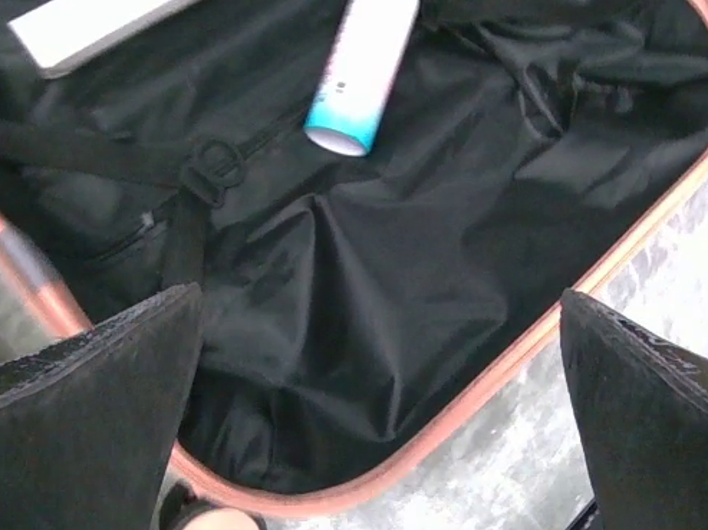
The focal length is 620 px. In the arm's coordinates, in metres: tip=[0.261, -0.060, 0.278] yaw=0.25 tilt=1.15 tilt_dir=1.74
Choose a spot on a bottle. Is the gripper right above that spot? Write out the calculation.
Bottle: at (381, 9)
Where the gripper would land: (322, 353)
Error right in the picture ≈ 0.028 m
Error up in the picture ≈ 0.228 m
Picture right, in the arm's axes = (cos(yaw), sin(yaw)) = (cos(0.25), sin(0.25)) = (0.969, 0.247)
Picture up, in the arm's axes = (-sin(yaw), cos(yaw)) = (-0.247, 0.969)
Move = error right × picture right + error up × picture up = 0.028 × (0.969, 0.247) + 0.228 × (-0.247, 0.969) = (-0.029, 0.228) m
New position = tip + move = (0.261, -0.060) + (-0.029, 0.228) = (0.232, 0.168) m
Distance to move = √((-0.029)² + 0.228²) = 0.230 m
Lined up (within 0.02 m)? 0.230 ≥ 0.02, so no
